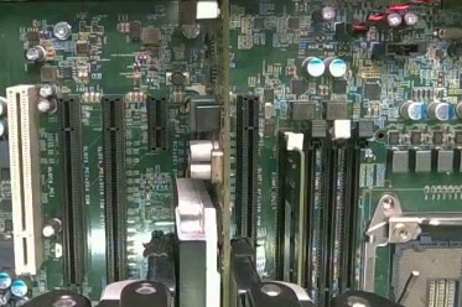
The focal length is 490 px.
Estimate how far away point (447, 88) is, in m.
0.223
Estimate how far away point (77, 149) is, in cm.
22.6
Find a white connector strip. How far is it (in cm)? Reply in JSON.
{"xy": [24, 95], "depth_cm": 21.2}
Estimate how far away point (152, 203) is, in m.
0.230
